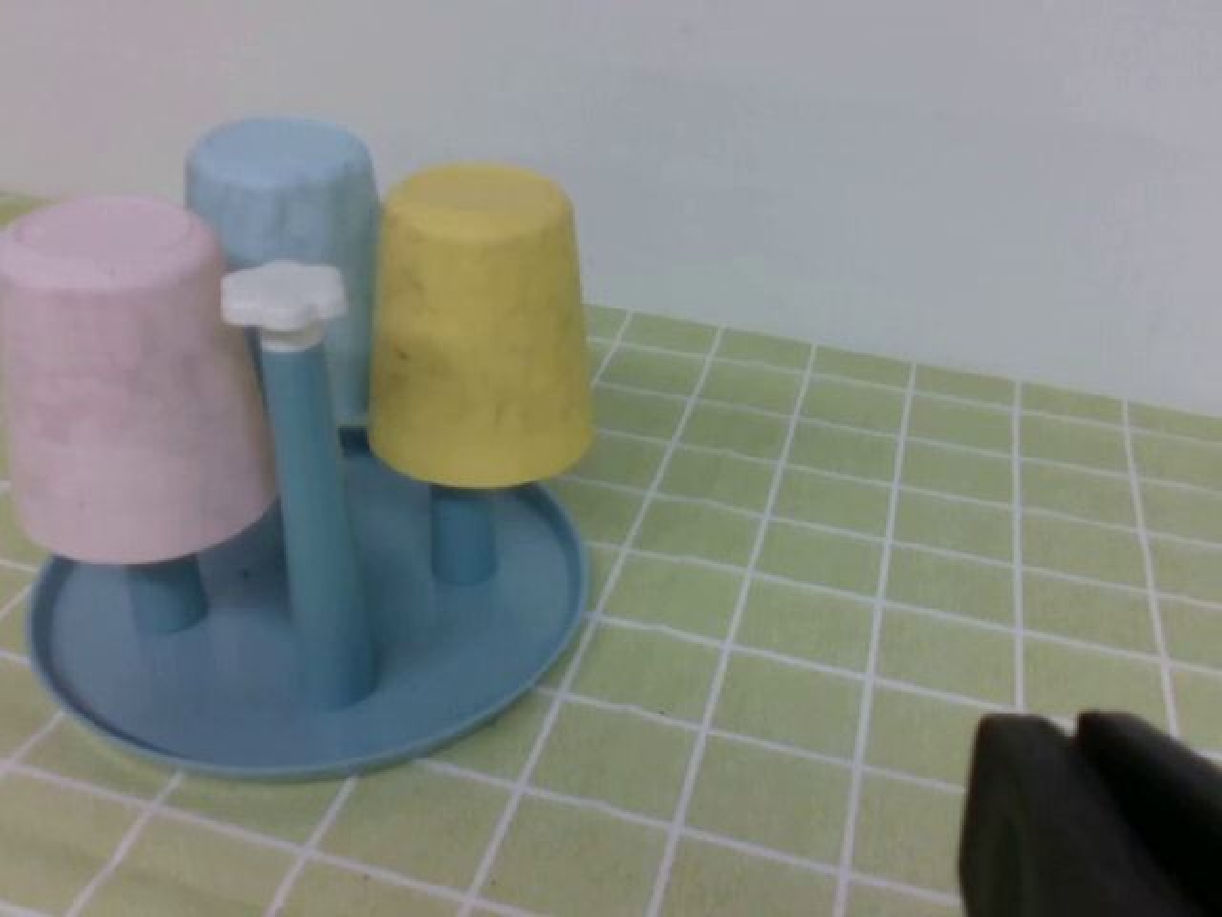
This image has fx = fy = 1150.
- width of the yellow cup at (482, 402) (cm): 7
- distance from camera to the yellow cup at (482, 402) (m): 0.38
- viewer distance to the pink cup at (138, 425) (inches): 13
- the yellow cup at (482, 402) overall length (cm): 11
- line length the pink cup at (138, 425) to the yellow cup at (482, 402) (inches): 4
